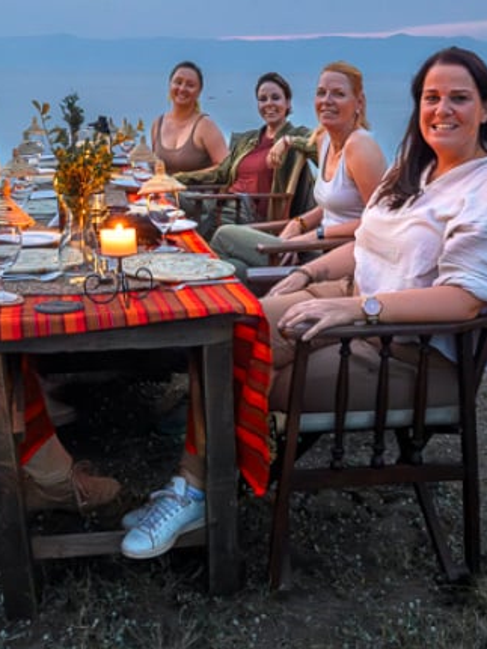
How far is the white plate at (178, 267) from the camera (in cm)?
228.1
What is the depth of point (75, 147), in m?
2.37
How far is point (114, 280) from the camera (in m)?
2.11
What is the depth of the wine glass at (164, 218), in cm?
302.2
